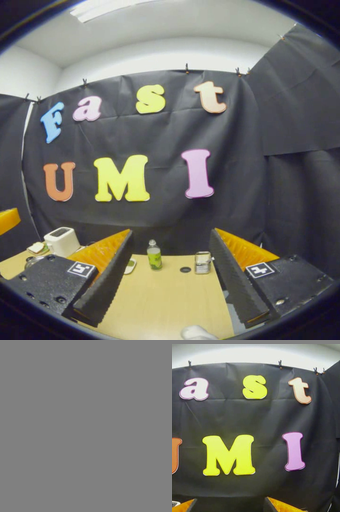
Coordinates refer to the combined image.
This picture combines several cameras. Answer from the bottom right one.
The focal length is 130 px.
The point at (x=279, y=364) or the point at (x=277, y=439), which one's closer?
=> the point at (x=277, y=439)
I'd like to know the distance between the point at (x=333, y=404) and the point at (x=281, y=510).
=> ~123.3 cm
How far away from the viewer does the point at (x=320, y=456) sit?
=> ~91.7 cm
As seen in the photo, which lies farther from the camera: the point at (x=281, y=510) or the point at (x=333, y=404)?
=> the point at (x=333, y=404)
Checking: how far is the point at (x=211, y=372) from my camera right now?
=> ~97.2 cm
